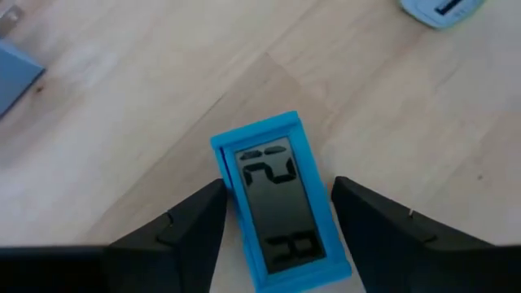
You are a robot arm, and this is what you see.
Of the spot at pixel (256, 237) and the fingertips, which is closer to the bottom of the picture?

the spot at pixel (256, 237)

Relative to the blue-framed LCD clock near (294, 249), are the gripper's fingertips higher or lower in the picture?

higher

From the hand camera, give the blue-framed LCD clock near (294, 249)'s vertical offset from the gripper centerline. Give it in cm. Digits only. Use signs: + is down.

1.1

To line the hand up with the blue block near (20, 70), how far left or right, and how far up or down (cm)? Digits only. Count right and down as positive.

-11.1, -4.6

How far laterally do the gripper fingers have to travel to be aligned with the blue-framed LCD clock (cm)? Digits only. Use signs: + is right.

0.2

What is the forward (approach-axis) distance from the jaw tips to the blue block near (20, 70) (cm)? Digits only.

1.8

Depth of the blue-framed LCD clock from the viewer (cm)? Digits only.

9.2

